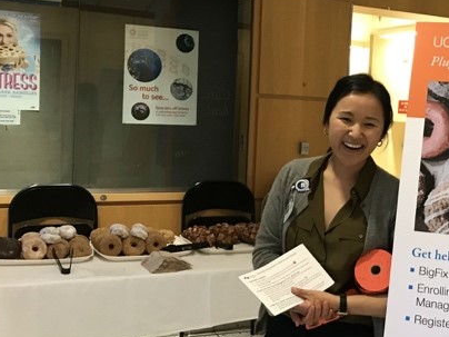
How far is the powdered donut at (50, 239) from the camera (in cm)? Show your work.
Edges: (41, 238), (61, 237)
Physical size: about 9.6 cm
Size in pixels = sqrt((61 - 41)^2 + (238 - 237)^2) = 20 px
Focal length: about 640 px
Distance = focal length * physical size / size in pixels = 640 * 9.6 / 20 = 307.2 cm
